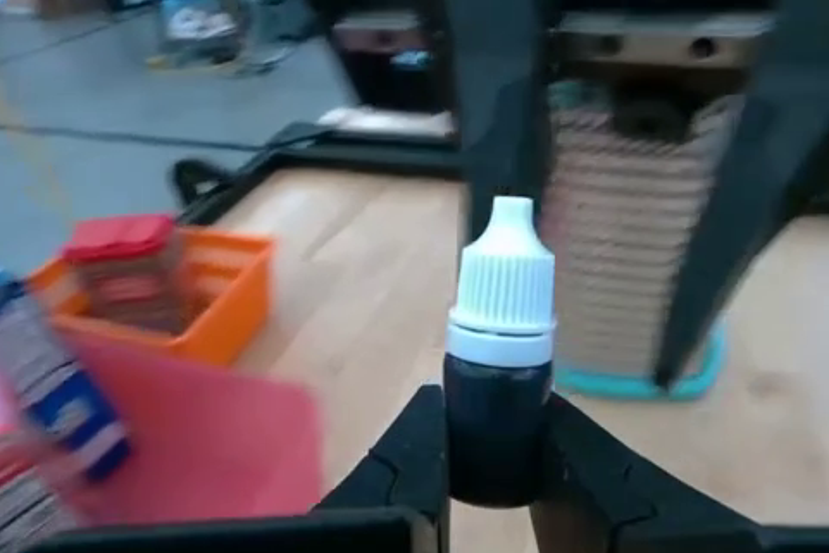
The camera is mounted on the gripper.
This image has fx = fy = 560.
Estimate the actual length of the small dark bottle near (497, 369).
5 centimeters.

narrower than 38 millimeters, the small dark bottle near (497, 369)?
Yes.

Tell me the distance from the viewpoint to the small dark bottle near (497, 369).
8 centimeters.

